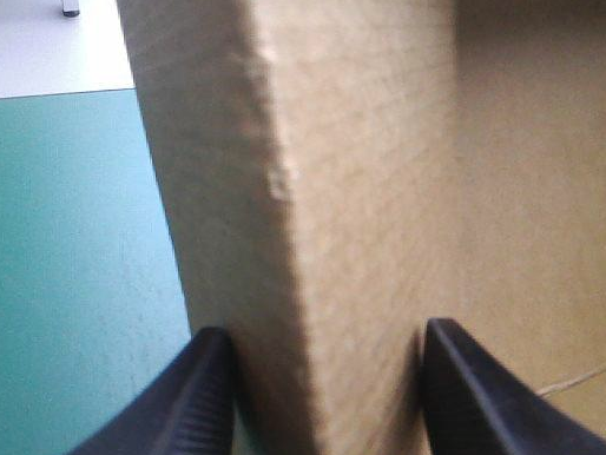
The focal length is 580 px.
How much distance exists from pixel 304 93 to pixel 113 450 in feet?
0.174

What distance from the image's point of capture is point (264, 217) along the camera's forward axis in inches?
3.28

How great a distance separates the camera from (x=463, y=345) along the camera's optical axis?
102mm

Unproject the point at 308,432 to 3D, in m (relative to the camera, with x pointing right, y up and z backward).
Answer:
(0.001, -0.031, -0.091)

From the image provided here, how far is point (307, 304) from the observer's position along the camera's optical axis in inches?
3.28

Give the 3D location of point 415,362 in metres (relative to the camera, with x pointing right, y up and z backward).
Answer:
(0.025, -0.030, -0.129)

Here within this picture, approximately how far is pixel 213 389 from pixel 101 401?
34.4 cm

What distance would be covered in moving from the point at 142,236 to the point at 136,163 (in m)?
0.080

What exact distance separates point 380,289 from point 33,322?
0.391 metres

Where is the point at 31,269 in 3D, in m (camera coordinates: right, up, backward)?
(-0.208, -0.032, -0.458)

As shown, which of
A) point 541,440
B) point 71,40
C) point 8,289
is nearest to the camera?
point 541,440

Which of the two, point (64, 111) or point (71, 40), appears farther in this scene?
point (71, 40)

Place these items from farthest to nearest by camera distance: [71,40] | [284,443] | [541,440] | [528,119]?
[71,40], [528,119], [284,443], [541,440]

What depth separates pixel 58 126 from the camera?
21.40 inches

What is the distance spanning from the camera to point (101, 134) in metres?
0.545

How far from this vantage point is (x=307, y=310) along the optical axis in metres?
0.084

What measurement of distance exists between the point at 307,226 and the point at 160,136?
0.209ft

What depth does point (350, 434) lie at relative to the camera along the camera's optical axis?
9.6 centimetres

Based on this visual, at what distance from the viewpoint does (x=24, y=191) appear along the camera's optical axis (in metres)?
0.496

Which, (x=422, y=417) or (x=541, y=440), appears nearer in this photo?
(x=541, y=440)

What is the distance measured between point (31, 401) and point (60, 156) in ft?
0.717

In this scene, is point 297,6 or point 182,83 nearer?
point 297,6

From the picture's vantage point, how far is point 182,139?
4.49 inches
